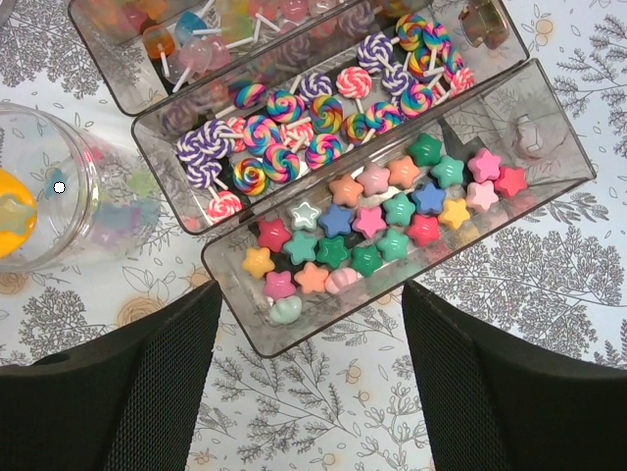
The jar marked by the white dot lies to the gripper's left.
